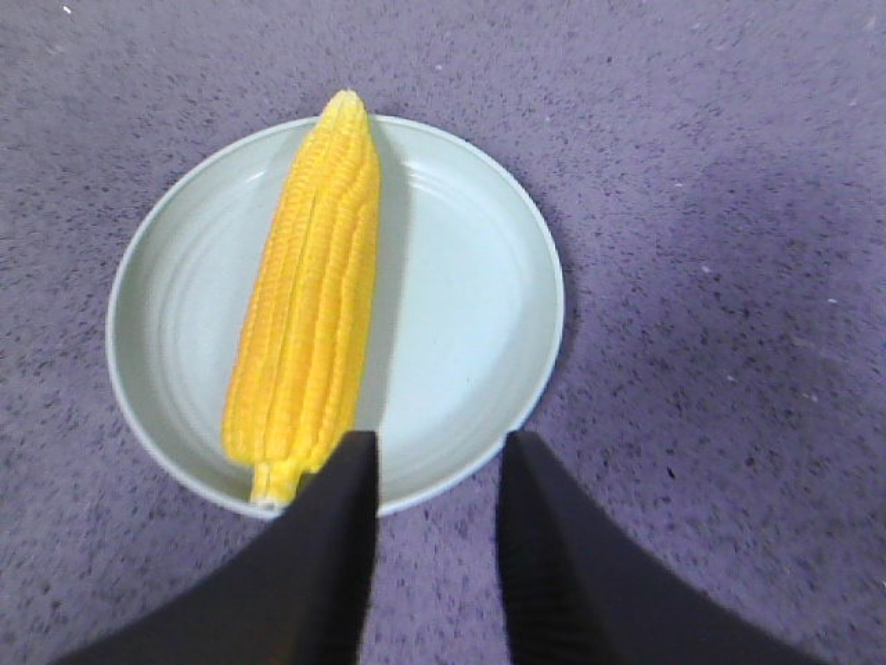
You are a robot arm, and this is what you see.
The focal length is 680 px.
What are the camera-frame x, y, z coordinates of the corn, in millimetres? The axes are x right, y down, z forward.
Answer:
[-56, 29, 254]
